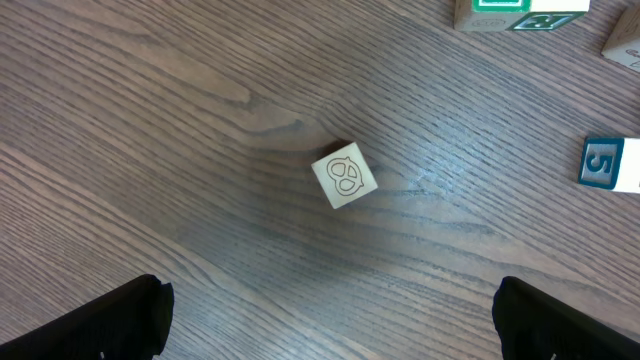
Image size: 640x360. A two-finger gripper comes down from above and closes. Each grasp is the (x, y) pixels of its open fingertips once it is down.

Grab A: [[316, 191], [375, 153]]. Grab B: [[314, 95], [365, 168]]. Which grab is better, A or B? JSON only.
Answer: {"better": "A", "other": "finger_hits_object"}

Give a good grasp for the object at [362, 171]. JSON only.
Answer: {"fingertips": [[309, 190], [380, 155]]}

